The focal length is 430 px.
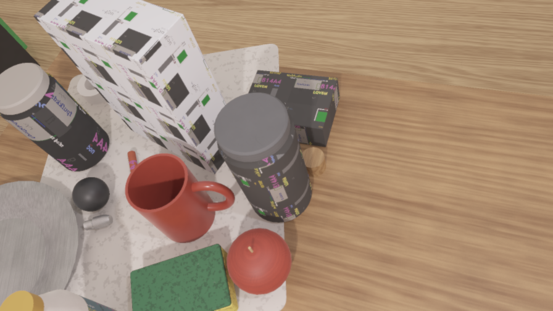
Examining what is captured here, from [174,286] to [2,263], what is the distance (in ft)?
0.813

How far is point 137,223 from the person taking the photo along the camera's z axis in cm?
51.9

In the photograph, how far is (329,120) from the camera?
518mm

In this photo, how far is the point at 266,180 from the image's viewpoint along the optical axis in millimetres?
392

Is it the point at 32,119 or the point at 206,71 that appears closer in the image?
the point at 206,71

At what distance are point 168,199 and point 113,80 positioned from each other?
153 millimetres

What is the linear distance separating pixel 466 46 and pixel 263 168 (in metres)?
1.203

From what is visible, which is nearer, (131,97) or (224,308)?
(224,308)

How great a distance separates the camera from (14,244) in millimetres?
534

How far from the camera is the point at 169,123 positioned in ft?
1.513

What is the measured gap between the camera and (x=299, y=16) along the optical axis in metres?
1.567

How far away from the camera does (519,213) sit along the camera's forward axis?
43.8cm

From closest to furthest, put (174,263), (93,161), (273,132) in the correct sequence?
(273,132)
(174,263)
(93,161)

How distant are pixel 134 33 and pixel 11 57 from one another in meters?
1.501

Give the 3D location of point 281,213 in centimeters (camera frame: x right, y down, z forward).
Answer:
(0.6, 6.2, 45.7)

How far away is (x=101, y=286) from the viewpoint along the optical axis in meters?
0.487

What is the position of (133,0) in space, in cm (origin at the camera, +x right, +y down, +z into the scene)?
(-13.6, -14.7, 40.7)
